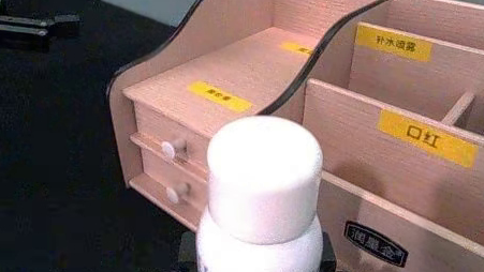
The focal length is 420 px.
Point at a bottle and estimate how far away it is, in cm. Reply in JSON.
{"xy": [258, 239], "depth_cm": 11.7}
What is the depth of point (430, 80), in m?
0.266
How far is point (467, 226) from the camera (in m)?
0.224
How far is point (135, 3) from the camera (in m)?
0.709
